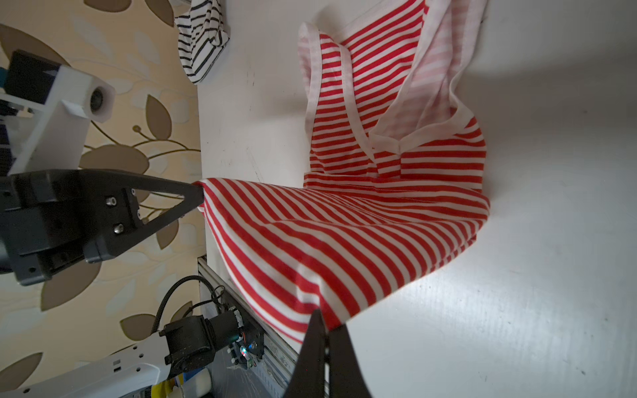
camera range to point (300,312) (mm): 93
point (511,123) camera range (mm): 159
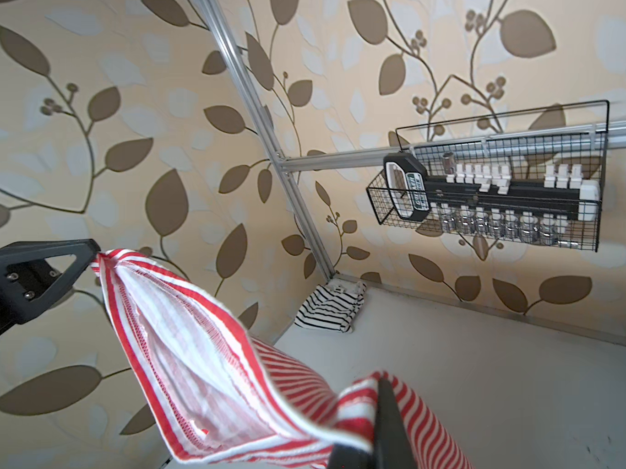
camera range to point (56,174) (mm): 715
point (241,183) camera range (mm): 960
